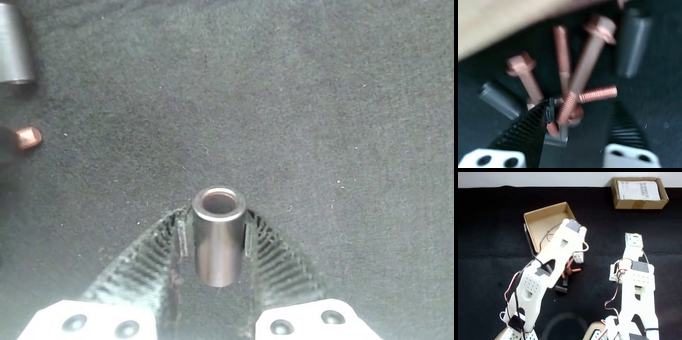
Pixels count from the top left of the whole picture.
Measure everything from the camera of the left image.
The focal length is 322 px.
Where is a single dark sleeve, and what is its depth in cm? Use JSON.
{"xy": [218, 248], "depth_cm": 11.8}
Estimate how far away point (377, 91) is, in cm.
16.2
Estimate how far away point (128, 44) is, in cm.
16.1
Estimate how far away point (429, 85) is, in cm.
16.0
